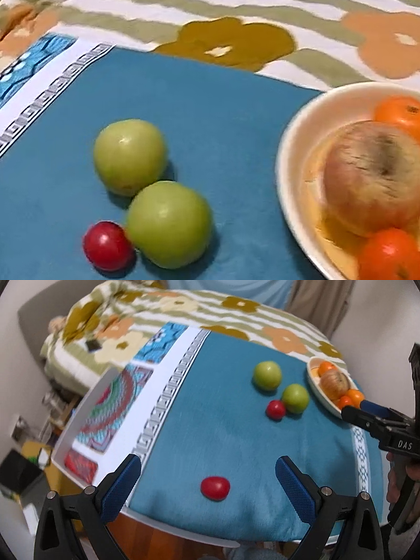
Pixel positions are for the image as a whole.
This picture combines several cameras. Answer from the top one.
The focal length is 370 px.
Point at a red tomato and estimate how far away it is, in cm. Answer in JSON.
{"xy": [108, 246], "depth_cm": 23.1}
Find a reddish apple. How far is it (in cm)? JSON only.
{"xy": [378, 173], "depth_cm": 17.8}
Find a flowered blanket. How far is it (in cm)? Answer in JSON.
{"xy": [230, 2], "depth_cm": 80.9}
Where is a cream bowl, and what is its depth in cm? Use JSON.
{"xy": [297, 188], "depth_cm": 23.1}
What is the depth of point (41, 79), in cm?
40.6
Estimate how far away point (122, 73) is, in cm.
38.6
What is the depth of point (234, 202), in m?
0.262
